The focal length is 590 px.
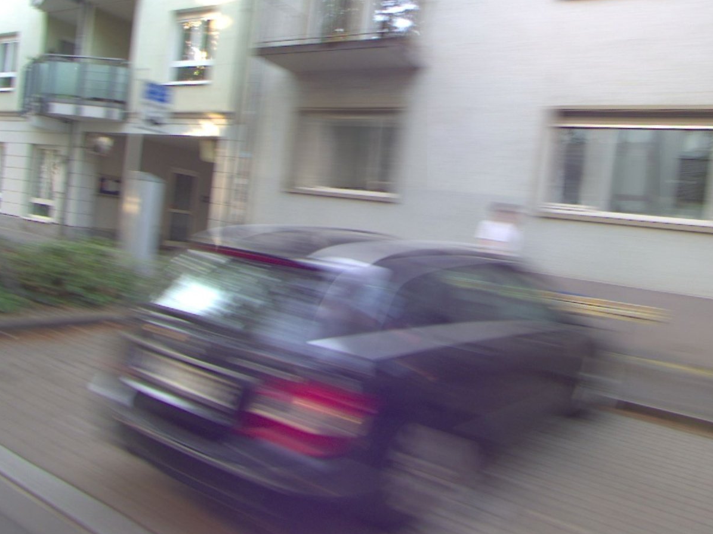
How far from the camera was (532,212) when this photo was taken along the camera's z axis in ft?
27.8

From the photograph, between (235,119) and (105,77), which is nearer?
(235,119)

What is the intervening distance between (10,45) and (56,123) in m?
4.37

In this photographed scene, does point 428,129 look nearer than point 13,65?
Yes

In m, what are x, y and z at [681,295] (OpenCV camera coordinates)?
(4.20, 0.35, 7.30)

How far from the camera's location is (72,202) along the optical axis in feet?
50.5

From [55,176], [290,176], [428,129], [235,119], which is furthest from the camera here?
[55,176]

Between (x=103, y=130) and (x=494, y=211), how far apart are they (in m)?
10.4

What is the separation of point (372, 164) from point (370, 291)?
40.3ft

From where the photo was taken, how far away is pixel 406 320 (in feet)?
9.73

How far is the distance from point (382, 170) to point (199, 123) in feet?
15.6

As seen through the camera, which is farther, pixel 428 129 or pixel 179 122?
pixel 179 122

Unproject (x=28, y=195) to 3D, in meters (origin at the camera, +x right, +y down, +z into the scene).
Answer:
(-8.93, -1.92, 16.86)

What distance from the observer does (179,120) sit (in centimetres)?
1306

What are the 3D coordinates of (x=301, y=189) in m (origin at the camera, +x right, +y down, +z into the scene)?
(-1.03, -1.43, 11.31)

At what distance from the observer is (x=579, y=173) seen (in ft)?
43.9

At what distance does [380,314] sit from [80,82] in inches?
541

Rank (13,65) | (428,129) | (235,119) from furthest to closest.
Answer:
(13,65) → (235,119) → (428,129)

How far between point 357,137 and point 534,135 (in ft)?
20.8

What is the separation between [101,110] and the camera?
14065 millimetres

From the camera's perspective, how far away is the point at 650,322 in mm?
6435

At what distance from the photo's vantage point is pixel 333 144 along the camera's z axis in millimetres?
13464

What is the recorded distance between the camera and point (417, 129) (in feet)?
31.6
